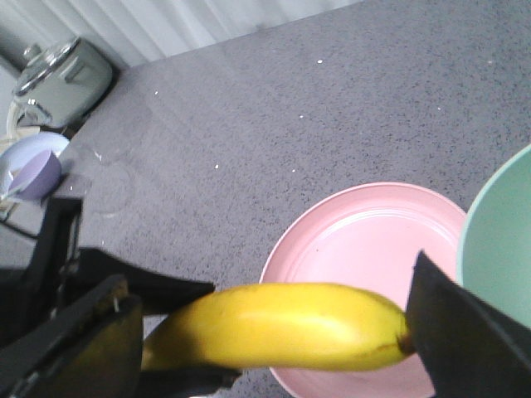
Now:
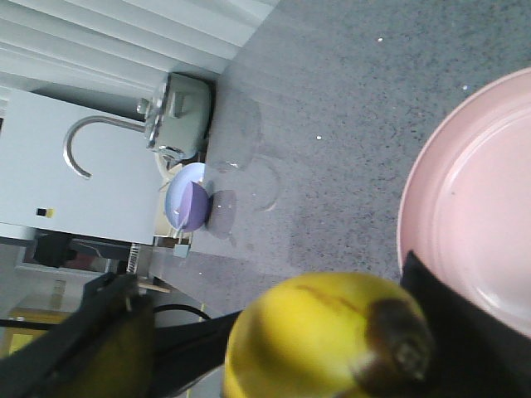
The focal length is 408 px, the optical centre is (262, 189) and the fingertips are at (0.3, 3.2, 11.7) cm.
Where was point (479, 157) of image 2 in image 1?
[346, 231]
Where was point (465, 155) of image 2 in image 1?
[336, 226]
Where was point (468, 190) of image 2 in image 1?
[329, 251]
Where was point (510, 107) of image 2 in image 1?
[379, 204]
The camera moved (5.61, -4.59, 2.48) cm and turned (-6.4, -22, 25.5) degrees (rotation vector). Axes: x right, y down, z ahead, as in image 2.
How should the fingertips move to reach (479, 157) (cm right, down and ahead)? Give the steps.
Same point in image 1: (346, 231)
Lens distortion: small
Corrected for the turn = (346, 231) rotated by (6.4, 22, -25.5) degrees = (529, 103)
Parallax in y = 103 - 157 = -54 px
Pixels from centre = 103 - 189 = -86 px
Depth = (focal length * move down - pixels from centre * move ahead) / parallax = (408 * (-4.59) - (-86) * 2.48) / (-54) = (-1872.72 - (-213.28)) / (-54) = -1659.44 / (-54) = 30.7 cm
Right of the camera = (x - centre x) * depth / focal length = (479 - 262) * 30.7 / 408 = 16.3 cm
Down from the camera = (y - centre y) * depth / focal length = (157 - 189) * 30.7 / 408 = -2.4 cm
Offset = (right, down, depth) - fingertips = (16.3, -2.4, 30.7) - (0.3, 3.2, 11.7) = (16.0, -5.6, 19.0) cm
If I closed now, would that point be between the fingertips? no
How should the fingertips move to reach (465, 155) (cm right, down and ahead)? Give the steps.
Same point in image 1: (336, 226)
Lens distortion: small
Corrected for the turn = (336, 226) rotated by (6.4, 22, -25.5) degrees = (514, 104)
Parallax in y = 104 - 155 = -51 px
Pixels from centre = 104 - 189 = -85 px
Depth = (focal length * move down - pixels from centre * move ahead) / parallax = (408 * (-4.59) - (-85) * 2.48) / (-51) = (-1872.72 - (-210.8)) / (-51) = -1661.92 / (-51) = 32.6 cm
Right of the camera ≈ 16.0 cm
Down from the camera ≈ -2.7 cm
Offset = (right, down, depth) - fingertips = (16.0, -2.7, 32.6) - (0.3, 3.2, 11.7) = (15.7, -5.9, 20.9) cm
If I closed now, would that point be between the fingertips? no
